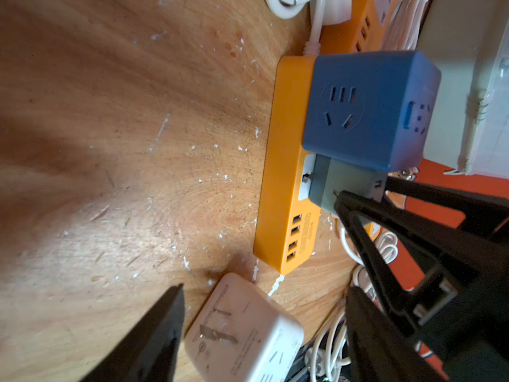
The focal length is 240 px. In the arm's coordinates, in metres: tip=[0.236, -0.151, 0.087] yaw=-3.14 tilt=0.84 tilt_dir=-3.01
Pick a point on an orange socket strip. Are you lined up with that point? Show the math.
Orange socket strip: at (282, 177)
Going straight down, the gripper lands at: (170, 221)
Offset right in the picture ≈ 0.081 m
Offset up in the picture ≈ 0.005 m
Picture right, in the arm's axes = (cos(yaw), sin(yaw)) = (cos(-3.14), sin(-3.14)) = (-1.000, -0.002)
Picture up, in the arm's axes = (-sin(yaw), cos(yaw)) = (0.002, -1.000)
Move = offset right × picture right + offset up × picture up = 0.081 × (-1.000, -0.002) + 0.005 × (0.002, -1.000) = (-0.081, -0.005) m
Target = tip + move = (0.236, -0.151) + (-0.081, -0.005) = (0.155, -0.156) m
Distance to move = √((-0.081)² + (-0.005)²) = 0.081 m
Lined up (within 0.02 m)? 0.081 ≥ 0.02, so no
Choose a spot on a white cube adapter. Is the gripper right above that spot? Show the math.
White cube adapter: at (242, 328)
Going straight down, the gripper lands at: (170, 221)
Offset right in the picture ≈ 0.019 m
Offset up in the picture ≈ -0.069 m
Picture right, in the arm's axes = (cos(yaw), sin(yaw)) = (cos(-3.14), sin(-3.14)) = (-1.000, -0.002)
Picture up, in the arm's axes = (-sin(yaw), cos(yaw)) = (0.002, -1.000)
Move = offset right × picture right + offset up × picture up = 0.019 × (-1.000, -0.002) + (-0.069) × (0.002, -1.000) = (-0.019, 0.069) m
Target = tip + move = (0.236, -0.151) + (-0.019, 0.069) = (0.217, -0.082) m
Distance to move = √((-0.019)² + 0.069²) = 0.072 m
Lined up (within 0.02 m)? 0.072 ≥ 0.02, so no
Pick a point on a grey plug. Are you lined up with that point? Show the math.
Grey plug: at (341, 184)
Going straight down, the gripper lands at: (170, 221)
Offset right in the picture ≈ 0.099 m
Offset up in the picture ≈ 0.005 m
Picture right, in the arm's axes = (cos(yaw), sin(yaw)) = (cos(-3.14), sin(-3.14)) = (-1.000, -0.002)
Picture up, in the arm's axes = (-sin(yaw), cos(yaw)) = (0.002, -1.000)
Move = offset right × picture right + offset up × picture up = 0.099 × (-1.000, -0.002) + 0.005 × (0.002, -1.000) = (-0.099, -0.005) m
Target = tip + move = (0.236, -0.151) + (-0.099, -0.005) = (0.137, -0.156) m
Distance to move = √((-0.099)² + (-0.005)²) = 0.099 m
Lined up (within 0.02 m)? 0.099 ≥ 0.02, so no
